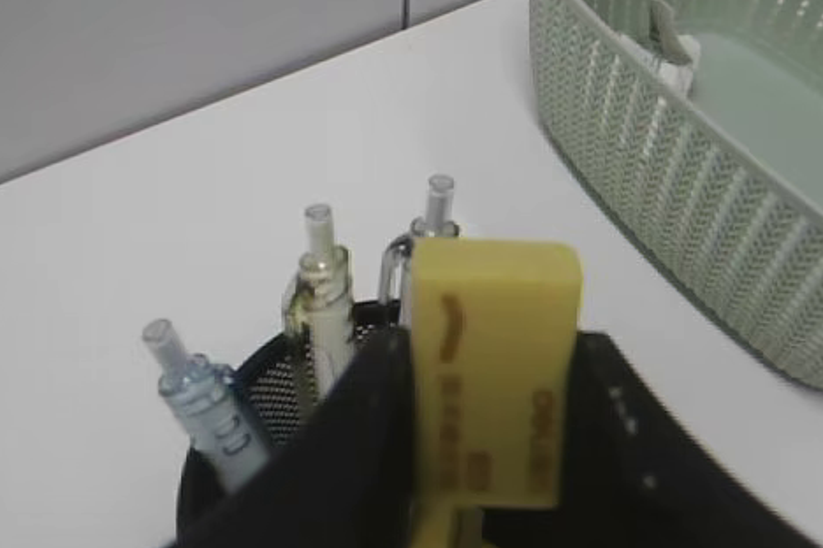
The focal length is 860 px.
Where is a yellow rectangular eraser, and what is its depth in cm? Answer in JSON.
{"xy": [496, 304], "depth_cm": 10.3}
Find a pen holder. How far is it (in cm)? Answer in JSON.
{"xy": [266, 378], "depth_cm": 18.8}
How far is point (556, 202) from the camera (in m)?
0.352
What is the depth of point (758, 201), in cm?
25.5
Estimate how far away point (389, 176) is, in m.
0.354
